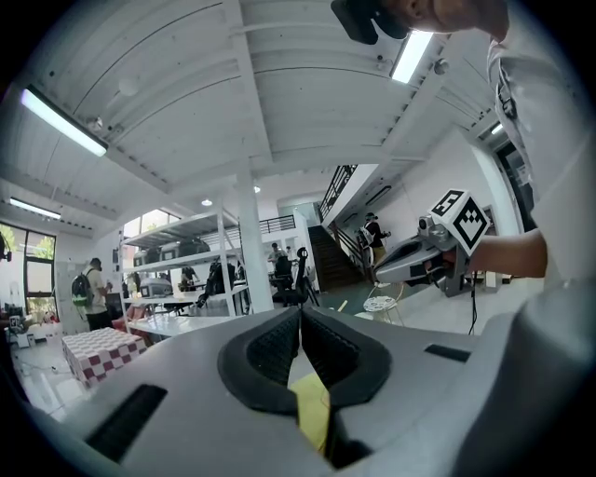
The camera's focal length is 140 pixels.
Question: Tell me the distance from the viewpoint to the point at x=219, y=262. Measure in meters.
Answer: Roughly 1.226 m

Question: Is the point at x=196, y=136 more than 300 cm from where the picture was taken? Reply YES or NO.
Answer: NO

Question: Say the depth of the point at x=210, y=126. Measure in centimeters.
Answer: Roughly 122.9 cm

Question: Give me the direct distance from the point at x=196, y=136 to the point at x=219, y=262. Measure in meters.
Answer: Roughly 1.571 m

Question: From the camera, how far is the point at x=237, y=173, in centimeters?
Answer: Roughly 187.6 cm

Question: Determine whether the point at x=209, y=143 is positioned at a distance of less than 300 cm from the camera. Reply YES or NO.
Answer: YES

